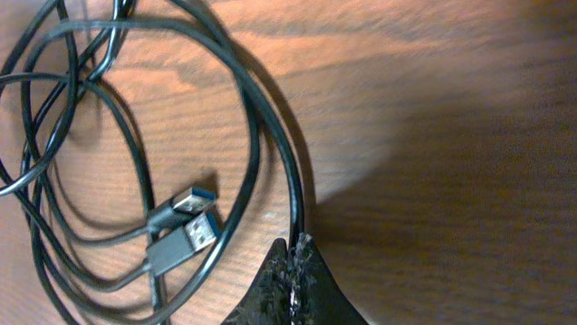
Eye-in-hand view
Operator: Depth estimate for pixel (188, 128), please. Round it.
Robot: around 13 centimeters
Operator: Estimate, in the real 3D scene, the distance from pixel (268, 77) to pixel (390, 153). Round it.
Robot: around 5 centimeters
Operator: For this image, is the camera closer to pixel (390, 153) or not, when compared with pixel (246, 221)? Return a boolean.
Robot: true
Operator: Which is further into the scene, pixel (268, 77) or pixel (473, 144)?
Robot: pixel (268, 77)
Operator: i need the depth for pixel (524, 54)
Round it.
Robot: around 7 centimeters
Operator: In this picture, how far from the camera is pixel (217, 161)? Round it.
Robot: around 12 centimeters
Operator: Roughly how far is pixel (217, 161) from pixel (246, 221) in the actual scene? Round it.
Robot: around 3 centimeters
